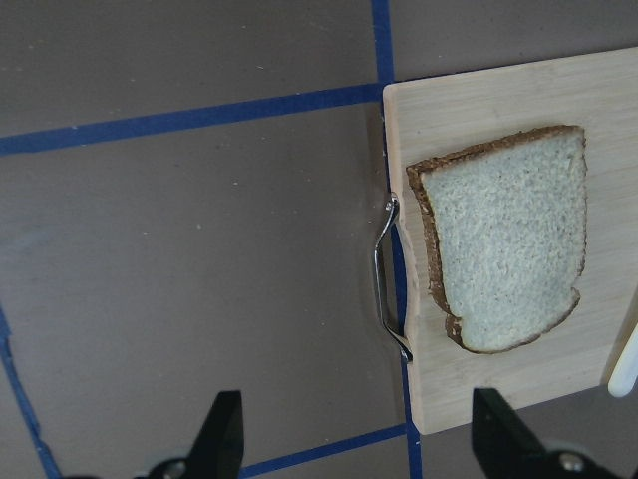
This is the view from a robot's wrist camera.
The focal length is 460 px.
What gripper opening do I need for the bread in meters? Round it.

Approximately 0.10 m.

